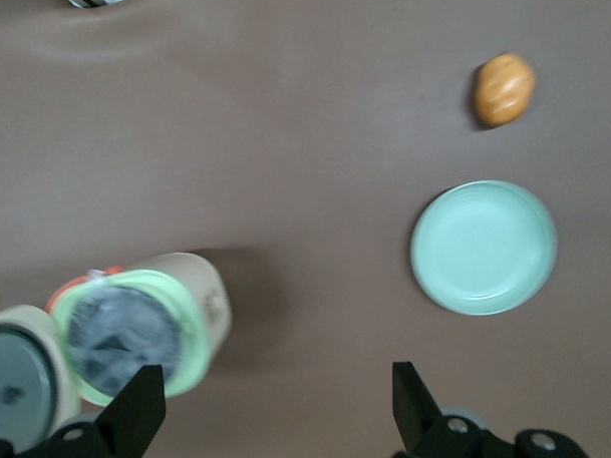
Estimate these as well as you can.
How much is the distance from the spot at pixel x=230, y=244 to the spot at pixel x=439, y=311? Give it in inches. 13 in
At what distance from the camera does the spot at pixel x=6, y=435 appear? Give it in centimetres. 41 cm
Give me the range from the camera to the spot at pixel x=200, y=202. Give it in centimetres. 60 cm
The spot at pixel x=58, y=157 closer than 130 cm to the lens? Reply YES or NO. YES
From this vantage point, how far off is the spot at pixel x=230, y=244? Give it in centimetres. 61 cm
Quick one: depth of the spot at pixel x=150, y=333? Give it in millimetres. 429 mm
